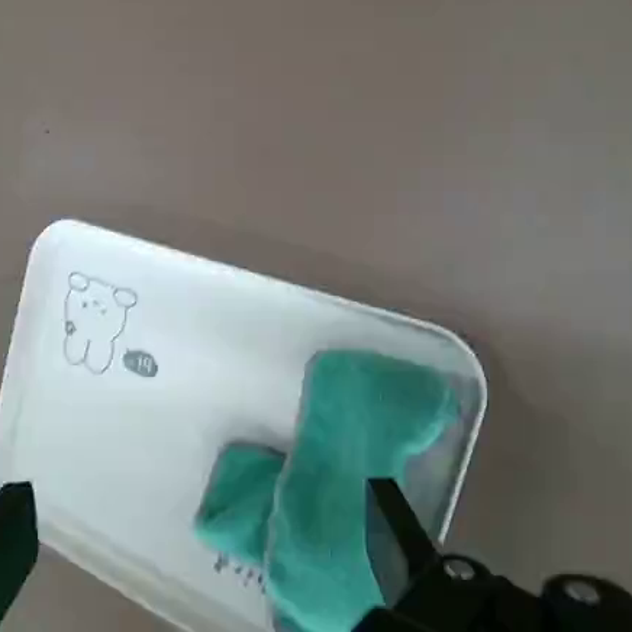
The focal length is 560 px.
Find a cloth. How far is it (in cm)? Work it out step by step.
Position in the image: (338, 473)
Edge pixels: (272, 604), (370, 351)
Size in the image = √((370 - 272)² + (604 - 351)²) = 271 px
Actual size ≈ 14.8 cm
Distance from the camera = focal length × actual size / size in the image = 560 × 14.8 / 271 = 30.6 cm
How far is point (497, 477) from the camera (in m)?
0.28
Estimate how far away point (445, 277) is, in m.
0.29
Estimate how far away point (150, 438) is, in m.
0.37
